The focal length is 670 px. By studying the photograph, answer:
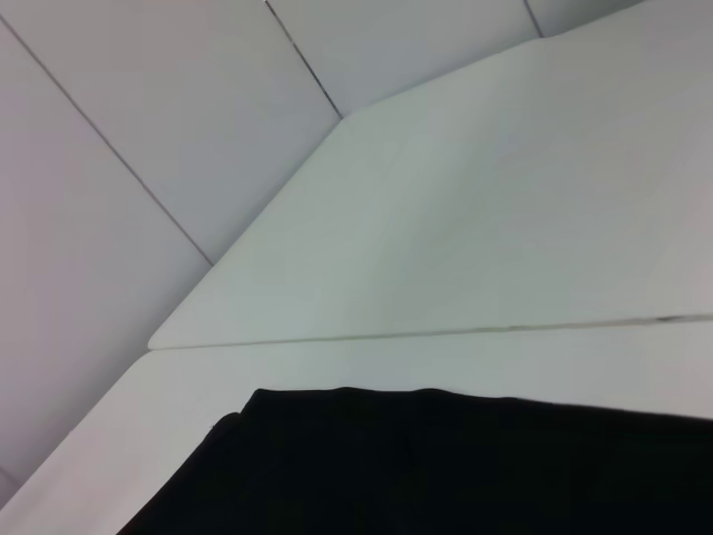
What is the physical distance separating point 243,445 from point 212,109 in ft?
2.18

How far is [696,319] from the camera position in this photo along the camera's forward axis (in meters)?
0.42

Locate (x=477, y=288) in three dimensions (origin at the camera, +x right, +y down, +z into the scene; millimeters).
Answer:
(98, 15, 579)

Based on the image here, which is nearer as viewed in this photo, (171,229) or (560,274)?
(560,274)

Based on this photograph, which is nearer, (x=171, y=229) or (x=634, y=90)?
(x=634, y=90)

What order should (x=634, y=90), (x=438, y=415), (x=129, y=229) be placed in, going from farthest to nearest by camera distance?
(x=129, y=229) → (x=634, y=90) → (x=438, y=415)

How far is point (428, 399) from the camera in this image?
19.51 inches

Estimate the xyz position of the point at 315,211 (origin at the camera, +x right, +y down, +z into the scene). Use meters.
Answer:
(-0.068, -0.085, 0.963)

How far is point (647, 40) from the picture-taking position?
763mm

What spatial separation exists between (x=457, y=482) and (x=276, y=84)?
915 mm

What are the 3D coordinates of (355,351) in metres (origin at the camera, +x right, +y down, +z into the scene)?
(-0.007, 0.074, 0.609)

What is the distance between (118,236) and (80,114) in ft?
0.58

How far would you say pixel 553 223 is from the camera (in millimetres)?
590

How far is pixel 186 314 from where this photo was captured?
37.04 inches

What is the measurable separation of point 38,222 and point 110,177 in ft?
0.40

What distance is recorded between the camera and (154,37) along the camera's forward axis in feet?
3.37

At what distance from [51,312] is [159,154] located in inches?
11.09

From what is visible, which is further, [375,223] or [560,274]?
[375,223]

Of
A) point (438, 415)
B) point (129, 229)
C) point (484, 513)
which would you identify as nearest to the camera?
point (484, 513)

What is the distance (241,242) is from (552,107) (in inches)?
20.01

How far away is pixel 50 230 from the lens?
0.91 metres

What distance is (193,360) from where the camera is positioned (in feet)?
2.64

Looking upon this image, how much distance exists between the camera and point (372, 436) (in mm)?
498
